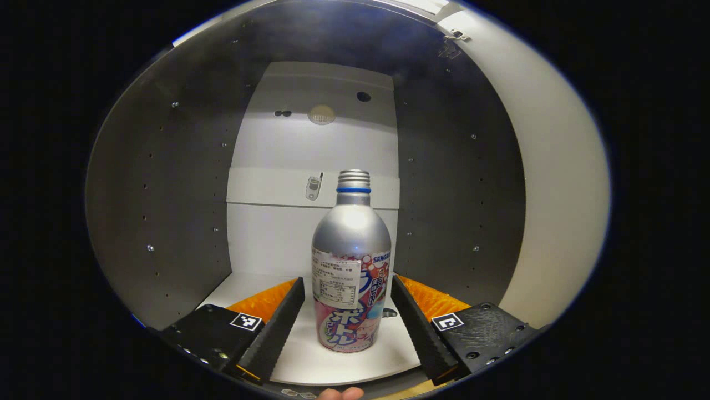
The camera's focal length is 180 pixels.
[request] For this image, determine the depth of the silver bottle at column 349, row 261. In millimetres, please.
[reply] 106
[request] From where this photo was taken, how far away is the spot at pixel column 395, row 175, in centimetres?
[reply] 35.2
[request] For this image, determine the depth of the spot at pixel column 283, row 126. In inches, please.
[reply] 11.7
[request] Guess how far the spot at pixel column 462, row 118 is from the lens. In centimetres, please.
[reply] 17.8
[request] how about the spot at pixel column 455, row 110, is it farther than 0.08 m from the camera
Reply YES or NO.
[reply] YES
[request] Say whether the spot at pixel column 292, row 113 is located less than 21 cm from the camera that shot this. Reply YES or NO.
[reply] NO
